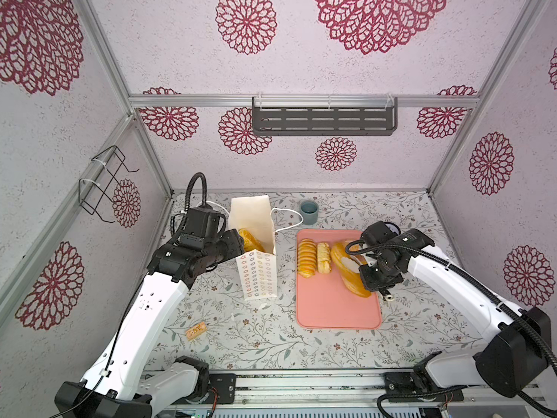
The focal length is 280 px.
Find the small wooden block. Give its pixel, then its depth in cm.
(200, 328), 84.6 cm
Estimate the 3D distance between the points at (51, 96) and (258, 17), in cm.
56.0
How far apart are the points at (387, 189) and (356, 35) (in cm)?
65.2
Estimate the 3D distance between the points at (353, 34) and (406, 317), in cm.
87.2
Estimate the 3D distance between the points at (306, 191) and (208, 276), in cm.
55.9
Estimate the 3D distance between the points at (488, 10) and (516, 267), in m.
0.737
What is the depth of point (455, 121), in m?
1.035
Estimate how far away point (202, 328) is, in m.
0.846
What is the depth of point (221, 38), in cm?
81.9
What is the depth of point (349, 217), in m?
1.150
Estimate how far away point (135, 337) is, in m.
0.415
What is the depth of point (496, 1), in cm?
75.5
